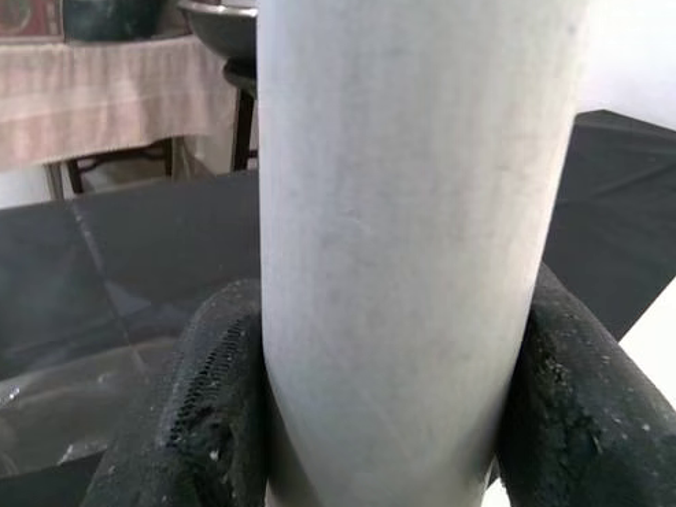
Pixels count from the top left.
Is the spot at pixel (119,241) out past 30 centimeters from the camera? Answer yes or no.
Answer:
yes
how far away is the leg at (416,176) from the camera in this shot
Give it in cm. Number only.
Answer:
5
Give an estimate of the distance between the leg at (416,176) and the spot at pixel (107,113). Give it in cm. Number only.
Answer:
116
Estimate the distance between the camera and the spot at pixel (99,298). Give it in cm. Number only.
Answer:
38
